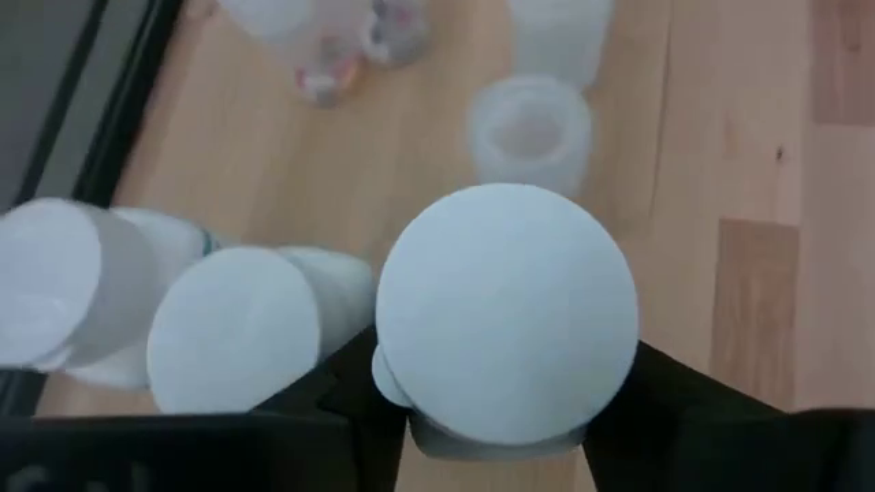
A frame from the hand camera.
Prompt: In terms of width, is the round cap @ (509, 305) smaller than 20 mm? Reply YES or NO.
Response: NO

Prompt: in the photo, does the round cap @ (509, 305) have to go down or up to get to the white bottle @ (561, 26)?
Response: up

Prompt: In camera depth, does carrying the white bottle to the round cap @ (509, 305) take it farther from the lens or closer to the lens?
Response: closer

